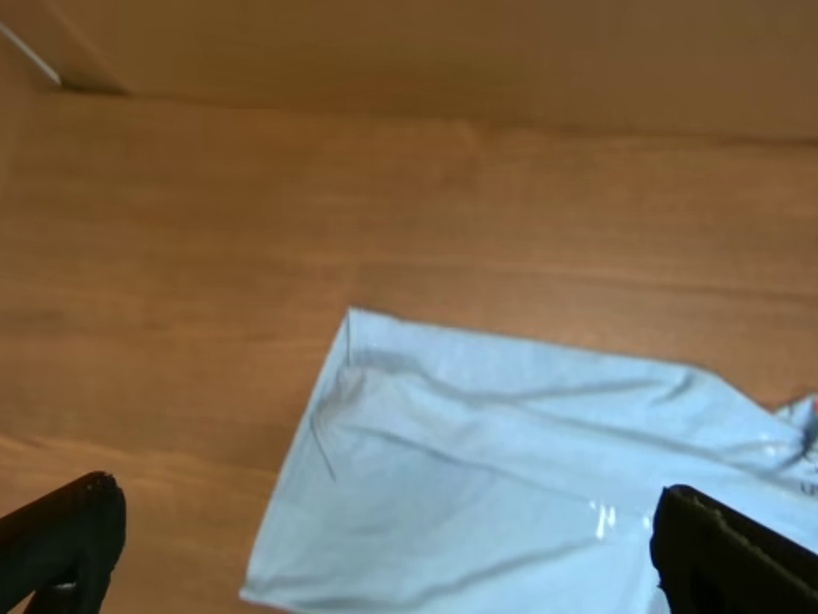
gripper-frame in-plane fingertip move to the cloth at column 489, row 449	right 8.6 cm; down 25.3 cm
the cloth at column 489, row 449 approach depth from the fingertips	31.2 cm
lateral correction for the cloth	right
